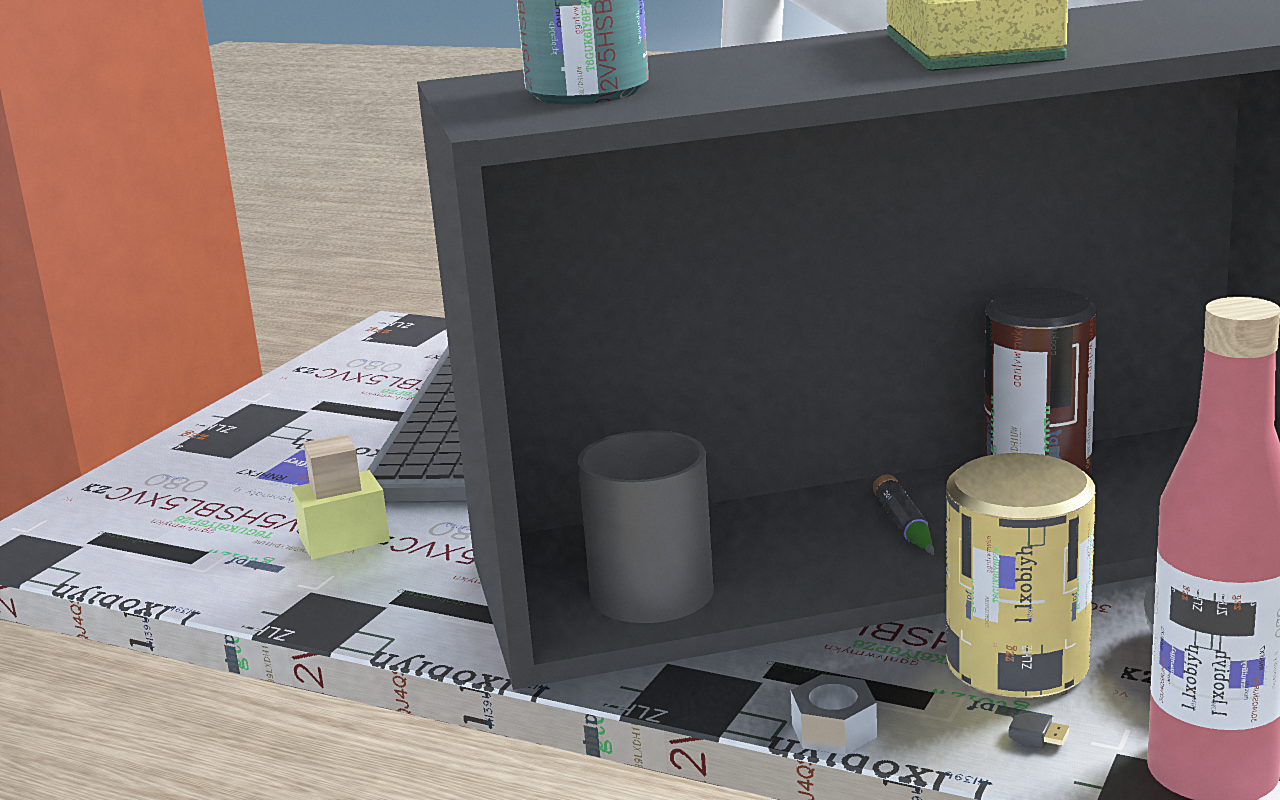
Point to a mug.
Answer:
(646, 525)

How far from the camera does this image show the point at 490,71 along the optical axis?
5.875m

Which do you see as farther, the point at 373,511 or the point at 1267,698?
the point at 373,511

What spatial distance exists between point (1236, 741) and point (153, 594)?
0.639 meters

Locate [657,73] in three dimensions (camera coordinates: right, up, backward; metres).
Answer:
(0.010, 0.179, -0.934)

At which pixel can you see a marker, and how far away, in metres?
(903,512), 1.026 metres

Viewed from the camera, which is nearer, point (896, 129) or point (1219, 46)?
point (1219, 46)

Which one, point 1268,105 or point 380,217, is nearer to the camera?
point 1268,105

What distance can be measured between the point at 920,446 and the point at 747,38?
1.013 feet

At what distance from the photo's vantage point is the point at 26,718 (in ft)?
6.931

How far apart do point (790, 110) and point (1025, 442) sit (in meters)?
0.307

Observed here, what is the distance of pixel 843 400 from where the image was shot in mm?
1088

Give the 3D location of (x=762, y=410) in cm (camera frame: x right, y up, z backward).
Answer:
(7.7, -0.7, -107.7)

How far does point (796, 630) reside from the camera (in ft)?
3.113

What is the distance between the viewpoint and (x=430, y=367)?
55.05 inches

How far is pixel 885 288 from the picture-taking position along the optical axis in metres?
1.067

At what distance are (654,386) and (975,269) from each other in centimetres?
21.7

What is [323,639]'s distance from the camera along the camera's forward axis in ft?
3.241

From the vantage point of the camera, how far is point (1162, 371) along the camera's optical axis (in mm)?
1133
